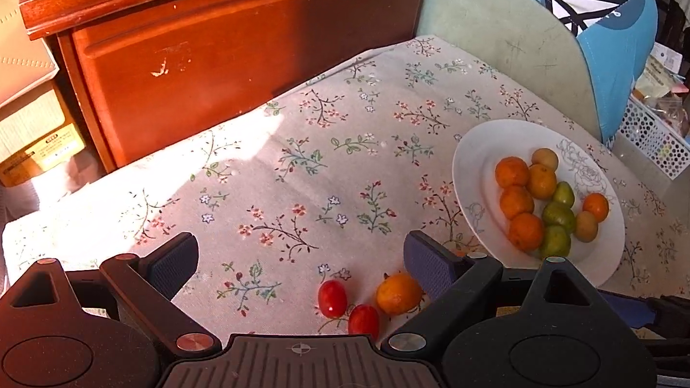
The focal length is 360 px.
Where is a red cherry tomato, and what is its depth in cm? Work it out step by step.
Position in the image: (333, 298)
Edge pixels: (317, 299), (347, 299)
Size in pixels = 347 - 317 = 30 px
Physical size ≈ 1.9 cm
Distance = focal length × physical size / size in pixels = 360 × 1.9 / 30 = 22.8 cm
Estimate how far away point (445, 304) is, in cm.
7.1
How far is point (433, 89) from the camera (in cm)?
40.6
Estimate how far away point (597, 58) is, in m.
0.312
